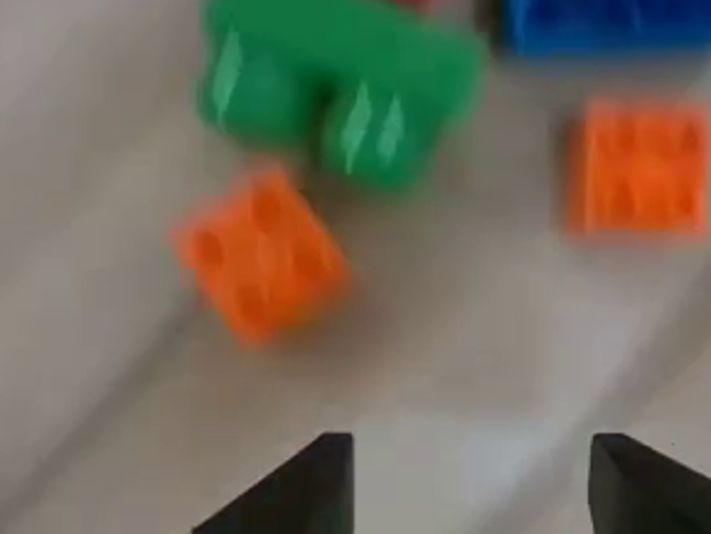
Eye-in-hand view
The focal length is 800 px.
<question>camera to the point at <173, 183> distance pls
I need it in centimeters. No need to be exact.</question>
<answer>It's roughly 21 cm from the lens.</answer>
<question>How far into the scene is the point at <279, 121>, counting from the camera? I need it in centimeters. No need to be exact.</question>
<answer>It's 19 cm away.</answer>
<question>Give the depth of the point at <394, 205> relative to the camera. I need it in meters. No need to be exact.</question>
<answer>0.21 m from the camera.</answer>
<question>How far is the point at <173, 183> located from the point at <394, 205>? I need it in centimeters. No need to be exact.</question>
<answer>Estimated: 6 cm.</answer>
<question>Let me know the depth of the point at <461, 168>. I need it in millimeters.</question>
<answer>About 212 mm.</answer>
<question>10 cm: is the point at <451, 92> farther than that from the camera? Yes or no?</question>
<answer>Yes.</answer>
